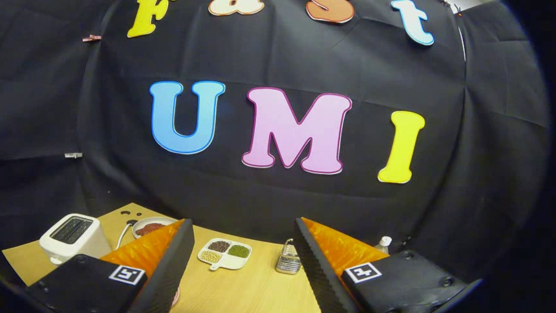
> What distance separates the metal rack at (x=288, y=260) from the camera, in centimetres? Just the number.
57.8
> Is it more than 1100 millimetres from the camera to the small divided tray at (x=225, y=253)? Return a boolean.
False
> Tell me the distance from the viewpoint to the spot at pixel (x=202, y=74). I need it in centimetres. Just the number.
68.0
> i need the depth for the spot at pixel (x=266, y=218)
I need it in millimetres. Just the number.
766
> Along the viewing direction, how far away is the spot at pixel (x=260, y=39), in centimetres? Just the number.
63.4
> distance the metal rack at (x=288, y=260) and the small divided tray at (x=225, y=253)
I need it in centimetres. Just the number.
20.1
